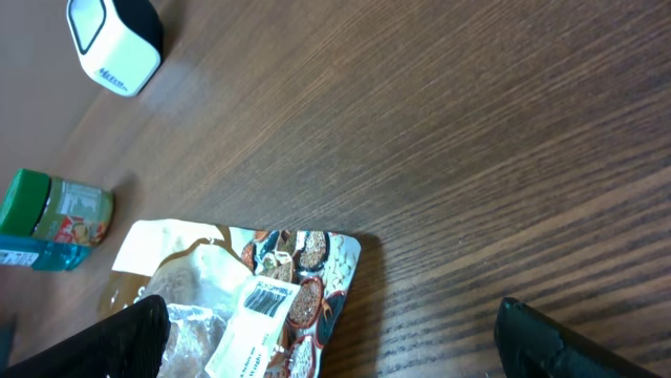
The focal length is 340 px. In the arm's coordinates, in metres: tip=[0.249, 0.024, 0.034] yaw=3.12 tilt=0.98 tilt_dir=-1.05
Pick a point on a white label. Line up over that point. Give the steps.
White label: at (241, 357)
Where the gripper would land: (409, 315)
Offset right in the image ≈ -0.068 m
Offset up in the image ≈ -0.017 m
Image right, in the arm's axes = (cos(yaw), sin(yaw)) = (cos(3.12), sin(3.12)) = (-1.000, 0.022)
Image up, in the arm's axes = (-sin(yaw), cos(yaw)) = (-0.022, -1.000)
Move = offset right × image right + offset up × image up = -0.068 × (-1.000, 0.022) + (-0.017) × (-0.022, -1.000) = (0.068, 0.016) m
Target = tip + move = (0.249, 0.024) + (0.068, 0.016) = (0.317, 0.040) m
Distance to move = √(0.068² + 0.016²) = 0.070 m
Already lined up (within 0.02 m)? 0.070 ≥ 0.02, so no
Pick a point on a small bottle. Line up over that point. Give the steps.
Small bottle: at (45, 255)
Where the gripper would land: (409, 315)
Offset right in the image ≈ -0.424 m
Offset up in the image ≈ 0.061 m
Image right, in the arm's axes = (cos(yaw), sin(yaw)) = (cos(3.12), sin(3.12)) = (-1.000, 0.022)
Image up, in the arm's axes = (-sin(yaw), cos(yaw)) = (-0.022, -1.000)
Move = offset right × image right + offset up × image up = -0.424 × (-1.000, 0.022) + 0.061 × (-0.022, -1.000) = (0.423, -0.070) m
Target = tip + move = (0.249, 0.024) + (0.423, -0.070) = (0.672, -0.046) m
Distance to move = √(0.423² + (-0.070)²) = 0.429 m
Already lined up (within 0.02 m)? 0.429 ≥ 0.02, so no
